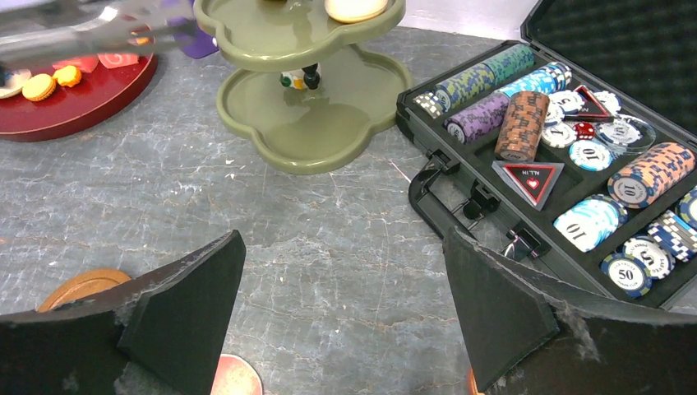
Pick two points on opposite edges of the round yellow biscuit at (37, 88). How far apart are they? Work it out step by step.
True size ≈ 4.8 cm
Edges: (27, 99), (50, 76)
Size in pixels = √((50 − 27)² + (99 − 76)²) = 33 px
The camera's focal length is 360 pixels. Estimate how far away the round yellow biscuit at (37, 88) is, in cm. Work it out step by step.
Depth = focal length × true size ÷ size in pixels = 360 × 4.8 ÷ 33 = 52.4 cm
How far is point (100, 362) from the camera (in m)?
0.063
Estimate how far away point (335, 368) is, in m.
0.323
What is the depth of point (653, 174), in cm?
32.9
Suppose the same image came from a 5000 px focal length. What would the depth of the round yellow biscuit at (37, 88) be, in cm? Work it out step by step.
Depth = focal length × true size ÷ size in pixels = 5000 × 4.8 ÷ 33 = 727.3 cm
